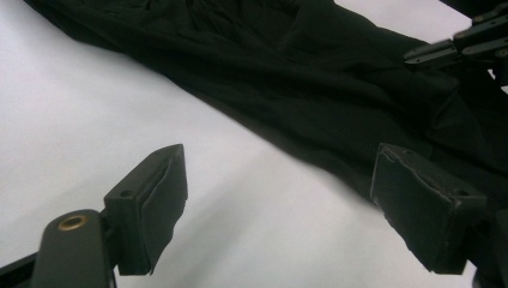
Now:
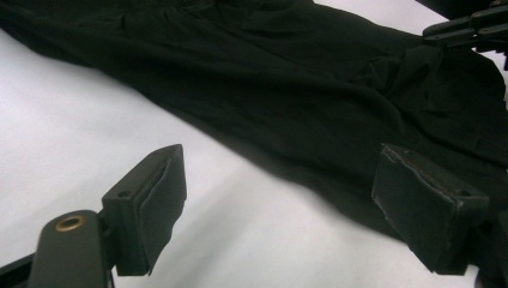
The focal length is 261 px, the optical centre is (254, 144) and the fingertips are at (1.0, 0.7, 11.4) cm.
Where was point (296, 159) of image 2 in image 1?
[317, 144]
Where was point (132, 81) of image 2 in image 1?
[159, 66]
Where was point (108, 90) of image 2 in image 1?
[137, 74]
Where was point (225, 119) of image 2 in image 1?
[249, 104]
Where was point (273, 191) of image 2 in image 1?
[294, 174]
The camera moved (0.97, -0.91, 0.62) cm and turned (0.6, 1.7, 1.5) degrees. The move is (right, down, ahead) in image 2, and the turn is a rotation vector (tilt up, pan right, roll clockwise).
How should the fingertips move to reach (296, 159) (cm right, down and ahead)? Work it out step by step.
Match in image 1: (317, 144)
Lens distortion: small
Corrected for the turn = (317, 144) rotated by (-0.6, -1.7, -1.5) degrees = (309, 145)
Parallax in y = 145 - 159 = -14 px
Pixels from centre = 145 - 144 = 1 px
Depth = (focal length * move down - pixels from centre * move ahead) / parallax = (261 * (-0.91) - 1 * 0.62) / (-14) = (-237.51 - 0.62) / (-14) = -238.13 / (-14) = 17.0 cm
Right of the camera = (x - centre x) * depth / focal length = (296 - 254) * 17.0 / 261 = 2.7 cm
Down from the camera = (y - centre y) * depth / focal length = (159 - 144) * 17.0 / 261 = 1.0 cm
Offset = (right, down, depth) - fingertips = (2.7, 1.0, 17.0) - (1.0, 0.7, 11.4) = (1.7, 0.3, 5.6) cm
Between the fingers? no
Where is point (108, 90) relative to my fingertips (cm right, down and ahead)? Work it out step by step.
Match in image 1: (137, 74)
Lens distortion: small
Corrected for the turn = (137, 74) rotated by (-0.6, -1.7, -1.5) degrees = (126, 79)
Parallax in x = 126 - 108 = 18 px
Pixels from centre = 126 - 254 = -128 px
Depth = (focal length * move right - pixels from centre * move ahead) / parallax = (261 * 0.97 - (-128) * 0.62) / 18 = (253.17 - (-79.36)) / 18 = 332.53 / 18 = 18.5 cm
Right of the camera = (x - centre x) * depth / focal length = (108 - 254) * 18.5 / 261 = -10.3 cm
Down from the camera = (y - centre y) * depth / focal length = (90 - 144) * 18.5 / 261 = -3.8 cm
Offset = (right, down, depth) - fingertips = (-10.3, -3.8, 18.5) - (1.0, 0.7, 11.4) = (-11.3, -4.5, 7.1) cm
Between the fingers? no
